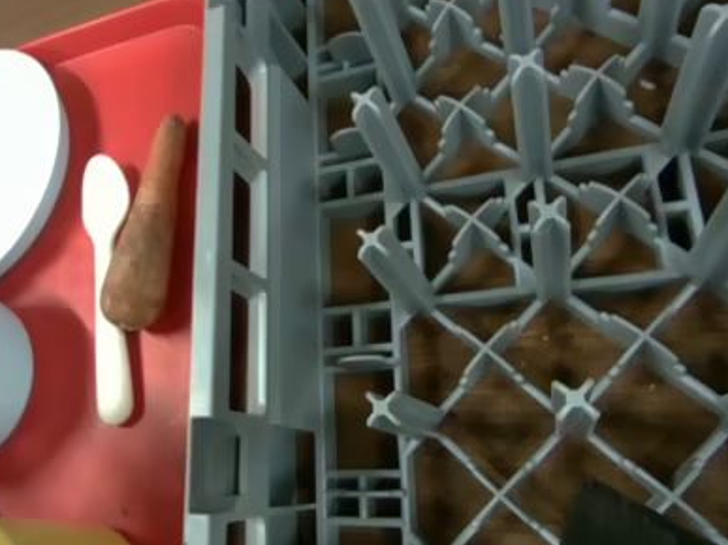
From the camera's viewpoint, the closer of the point at (514, 220) and the point at (23, 226) is the point at (514, 220).
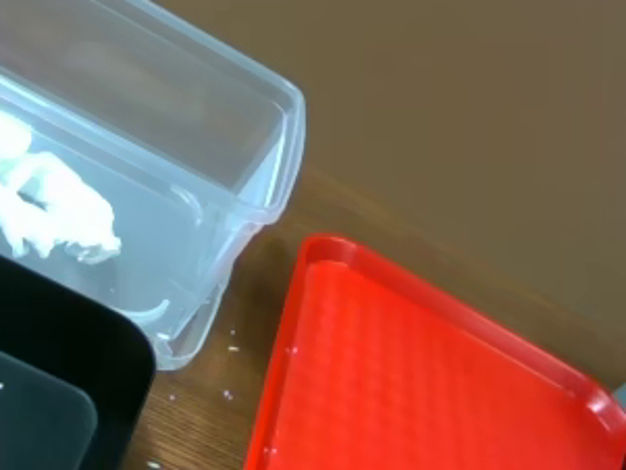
From the camera's viewpoint, the closer of the point at (535, 5) and the point at (281, 260) is the point at (281, 260).
